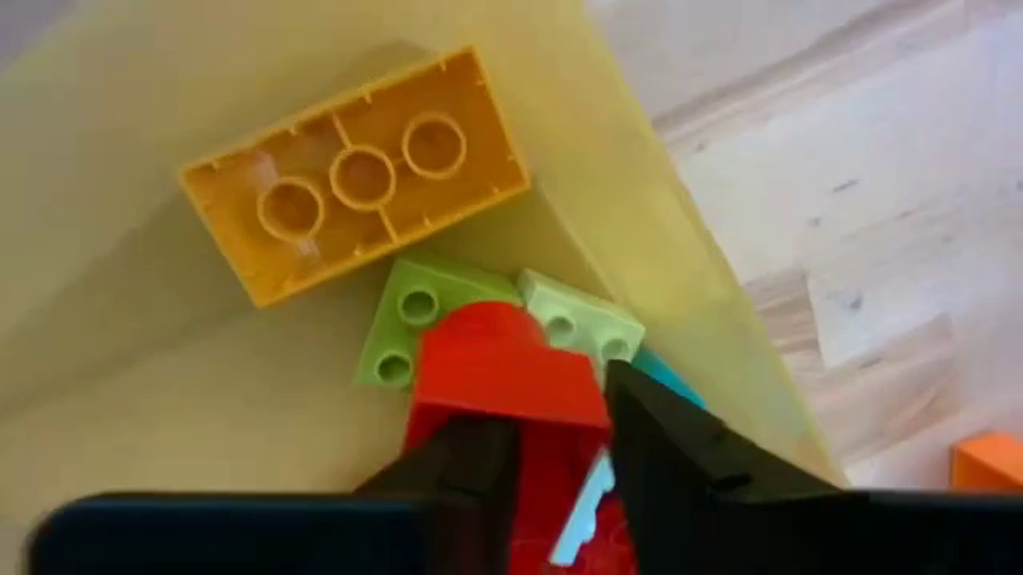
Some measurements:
Question: Suppose a sound pulse were emitted from the camera. Which would it hit later, the orange block at (988, 454) or the orange-yellow block at (392, 160)?
Options: the orange block | the orange-yellow block
Answer: the orange block

Question: If a robot cleared objects in order of distance from the camera, farthest first, would the orange block at (988, 454) be cleared before the orange-yellow block at (392, 160)?
Options: yes | no
Answer: yes

Question: Does a tool sliding straight from the green block at (592, 328) to the orange block at (988, 454) move toward the image's left edge?
Options: no | yes
Answer: no

Question: Nudge the orange-yellow block at (392, 160) a little leftward in the picture: are the green block at (592, 328) and the orange-yellow block at (392, 160) then closer together or further apart?
Options: further apart | closer together
Answer: further apart

Question: If image x increased to the left instead, would the x of the orange-yellow block at (392, 160) minus the x of the orange block at (988, 454) be positive or negative?
Options: positive | negative
Answer: positive

Question: After applying np.flipud to the image, which would appear higher, the orange block at (988, 454) or the orange-yellow block at (392, 160)?
Options: the orange-yellow block | the orange block
Answer: the orange block

